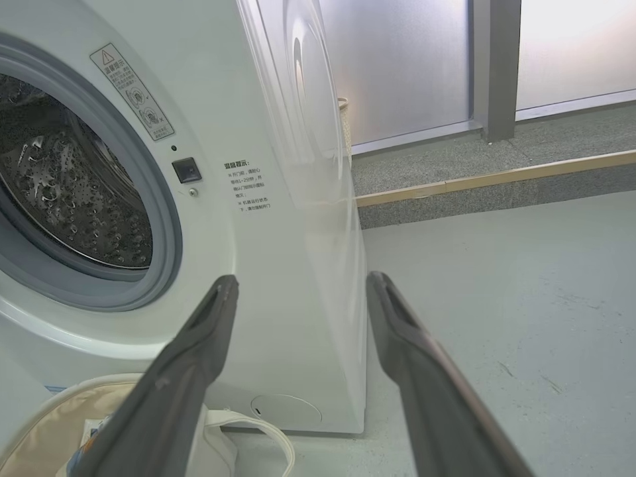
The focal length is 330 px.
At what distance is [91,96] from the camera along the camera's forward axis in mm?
260

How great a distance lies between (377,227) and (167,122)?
830mm

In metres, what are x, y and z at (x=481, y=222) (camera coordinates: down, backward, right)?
(-0.045, -0.938, 0.458)

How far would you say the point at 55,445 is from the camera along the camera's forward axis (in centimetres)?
44.5

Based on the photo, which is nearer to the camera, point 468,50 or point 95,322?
point 95,322

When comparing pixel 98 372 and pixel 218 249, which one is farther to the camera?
pixel 98 372

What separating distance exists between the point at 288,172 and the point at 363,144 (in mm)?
1010

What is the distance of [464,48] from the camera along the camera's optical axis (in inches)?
41.17

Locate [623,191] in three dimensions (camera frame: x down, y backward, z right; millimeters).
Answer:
(-127, -895, 828)

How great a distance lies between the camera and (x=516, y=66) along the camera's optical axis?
37.60 inches

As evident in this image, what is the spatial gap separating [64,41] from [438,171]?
3.085ft

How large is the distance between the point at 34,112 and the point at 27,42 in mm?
358

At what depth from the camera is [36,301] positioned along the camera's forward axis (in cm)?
44.1

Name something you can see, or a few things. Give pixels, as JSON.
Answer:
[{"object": "machine", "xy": [79, 199]}]

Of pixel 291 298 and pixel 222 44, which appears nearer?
pixel 222 44

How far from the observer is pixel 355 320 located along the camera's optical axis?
1.725ft

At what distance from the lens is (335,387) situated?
0.427m

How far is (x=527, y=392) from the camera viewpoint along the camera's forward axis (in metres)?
0.530
